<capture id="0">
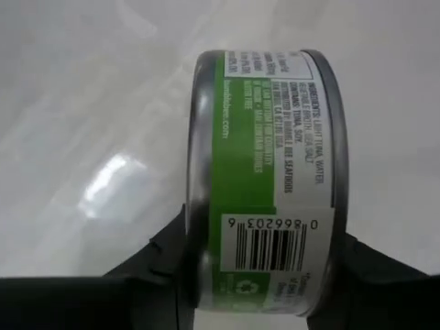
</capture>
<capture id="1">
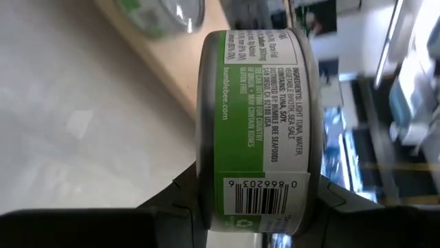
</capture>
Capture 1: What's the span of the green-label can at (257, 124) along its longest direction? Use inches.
2.9 inches
